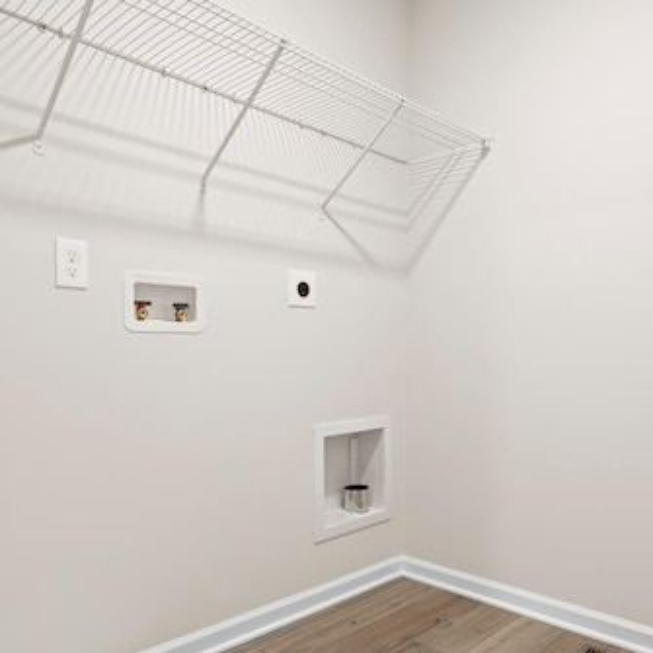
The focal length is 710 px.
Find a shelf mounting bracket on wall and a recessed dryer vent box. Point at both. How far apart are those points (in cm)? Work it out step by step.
Shelf mounting bracket on wall: pixel (71, 49), depth ≈ 137.8 cm
Recessed dryer vent box: pixel (351, 470), depth ≈ 233.3 cm
Offset in the image plane ≈ 110.3 cm
Depth offset = 233.3 − 137.8 = 95.5 cm
Total distance = √(offset in the image plane² + depth offset²) = √(110.3² + 95.5²) = 145.9 cm
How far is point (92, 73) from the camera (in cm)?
157.7
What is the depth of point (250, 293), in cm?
188.9
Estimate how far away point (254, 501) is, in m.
1.913
